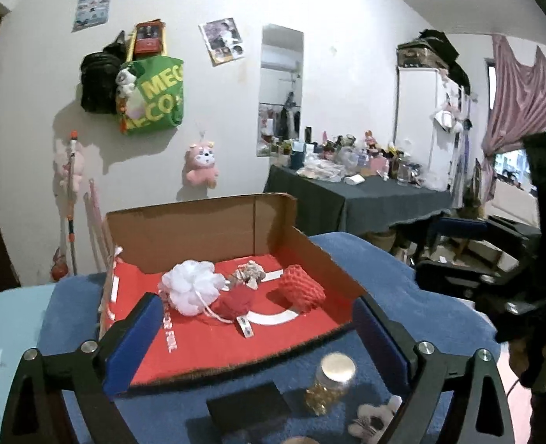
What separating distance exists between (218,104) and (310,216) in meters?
0.79

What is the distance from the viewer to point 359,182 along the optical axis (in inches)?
46.88

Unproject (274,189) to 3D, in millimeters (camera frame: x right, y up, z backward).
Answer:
(9, 199, -1452)

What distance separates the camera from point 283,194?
487 millimetres

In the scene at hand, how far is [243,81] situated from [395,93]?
1425 millimetres

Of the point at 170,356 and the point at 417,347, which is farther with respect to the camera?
the point at 170,356

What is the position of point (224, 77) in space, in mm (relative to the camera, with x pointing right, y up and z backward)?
(-256, 804, -1141)

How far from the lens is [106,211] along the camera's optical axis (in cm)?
110.7

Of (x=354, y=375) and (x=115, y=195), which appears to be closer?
(x=354, y=375)

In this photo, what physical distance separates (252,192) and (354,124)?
95.4 centimetres

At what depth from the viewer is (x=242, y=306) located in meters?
0.34

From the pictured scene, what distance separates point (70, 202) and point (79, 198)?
12.7cm

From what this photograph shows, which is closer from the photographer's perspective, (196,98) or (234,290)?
(234,290)

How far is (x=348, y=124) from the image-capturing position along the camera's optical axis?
1639 mm

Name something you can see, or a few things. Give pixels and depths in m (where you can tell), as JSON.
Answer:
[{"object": "beige scrunchie", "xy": [250, 274], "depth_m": 0.427}, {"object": "black case", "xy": [249, 407], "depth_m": 0.165}, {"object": "red crocheted roll", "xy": [303, 288], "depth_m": 0.367}, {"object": "cardboard box", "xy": [196, 229], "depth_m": 0.434}, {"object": "white mesh pouf", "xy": [192, 288]}, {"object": "small plush toy", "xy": [373, 420]}]

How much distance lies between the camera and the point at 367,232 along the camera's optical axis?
1077 millimetres

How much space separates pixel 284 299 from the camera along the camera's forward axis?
40.0 centimetres

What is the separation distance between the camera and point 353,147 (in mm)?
1505
